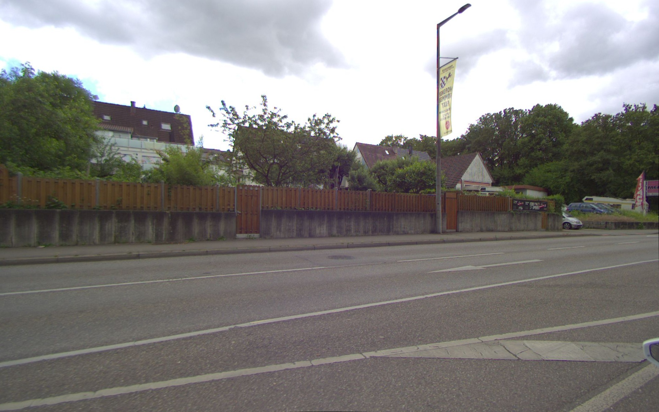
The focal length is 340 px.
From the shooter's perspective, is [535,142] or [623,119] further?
[535,142]

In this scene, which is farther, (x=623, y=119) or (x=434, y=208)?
(x=623, y=119)

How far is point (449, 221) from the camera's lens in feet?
64.3

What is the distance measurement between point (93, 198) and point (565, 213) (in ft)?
109

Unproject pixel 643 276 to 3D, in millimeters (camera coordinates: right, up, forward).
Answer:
(7145, -1491, 7757)

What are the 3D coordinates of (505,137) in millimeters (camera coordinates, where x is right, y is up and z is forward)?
(33179, 13056, 64630)

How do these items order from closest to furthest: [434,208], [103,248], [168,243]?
[103,248] → [168,243] → [434,208]

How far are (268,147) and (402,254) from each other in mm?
11010

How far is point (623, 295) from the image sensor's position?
6010 mm

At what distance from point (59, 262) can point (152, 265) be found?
7.21 ft

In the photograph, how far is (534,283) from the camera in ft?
22.5

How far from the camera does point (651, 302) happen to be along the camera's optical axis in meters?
5.56

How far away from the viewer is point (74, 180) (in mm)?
10625

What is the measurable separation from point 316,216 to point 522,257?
8013 mm

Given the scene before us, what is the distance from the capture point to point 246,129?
19.0m

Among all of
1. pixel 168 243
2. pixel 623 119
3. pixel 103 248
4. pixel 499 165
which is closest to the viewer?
pixel 103 248

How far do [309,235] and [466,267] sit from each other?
769 centimetres

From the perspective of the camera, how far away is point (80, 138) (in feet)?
61.6

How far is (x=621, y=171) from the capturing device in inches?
2257

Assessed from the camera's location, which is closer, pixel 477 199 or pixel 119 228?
pixel 119 228

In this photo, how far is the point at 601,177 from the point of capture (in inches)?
1889

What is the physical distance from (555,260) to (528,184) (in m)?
50.0

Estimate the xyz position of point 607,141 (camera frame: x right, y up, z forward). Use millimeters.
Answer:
(40126, 9345, 49234)
